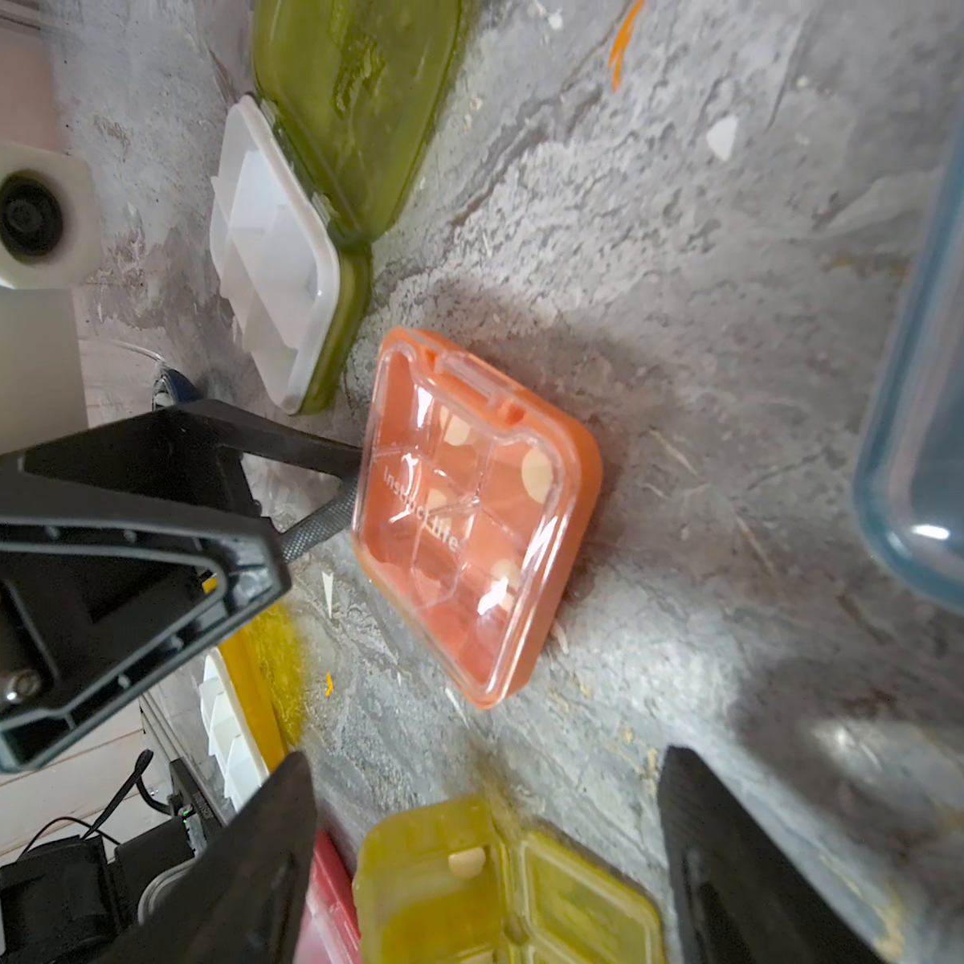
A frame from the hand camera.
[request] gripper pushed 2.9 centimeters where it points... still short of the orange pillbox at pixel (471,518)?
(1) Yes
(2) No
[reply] 1
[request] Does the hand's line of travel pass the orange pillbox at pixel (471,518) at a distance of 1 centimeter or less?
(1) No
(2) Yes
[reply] 1
